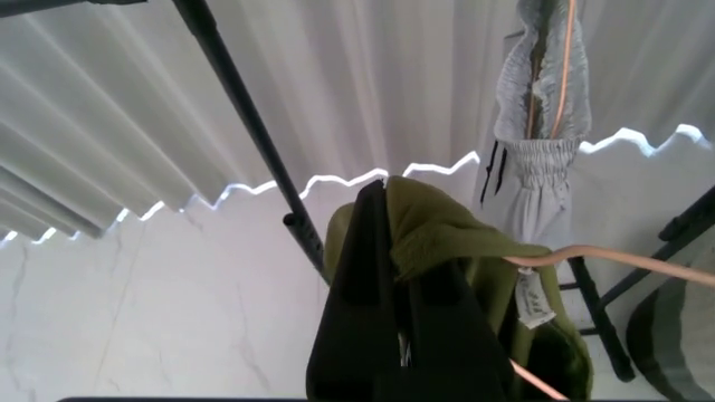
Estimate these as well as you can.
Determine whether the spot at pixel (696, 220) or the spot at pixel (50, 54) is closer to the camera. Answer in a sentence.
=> Between the spot at pixel (696, 220) and the spot at pixel (50, 54), the one closer to the camera is the spot at pixel (696, 220).
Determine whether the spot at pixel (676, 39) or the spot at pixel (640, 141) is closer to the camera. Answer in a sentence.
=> Between the spot at pixel (676, 39) and the spot at pixel (640, 141), the one closer to the camera is the spot at pixel (676, 39).
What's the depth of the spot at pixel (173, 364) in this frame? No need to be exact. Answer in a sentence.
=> Relative to the camera, the spot at pixel (173, 364) sits at a depth of 1248 millimeters.
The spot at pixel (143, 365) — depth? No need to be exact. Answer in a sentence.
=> The estimated depth of the spot at pixel (143, 365) from the camera is 1264 millimeters.
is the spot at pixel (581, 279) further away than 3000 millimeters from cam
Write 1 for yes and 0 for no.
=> 0
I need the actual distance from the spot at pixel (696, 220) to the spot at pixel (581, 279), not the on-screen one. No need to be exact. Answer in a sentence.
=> The distance from the spot at pixel (696, 220) to the spot at pixel (581, 279) is 488 millimeters.
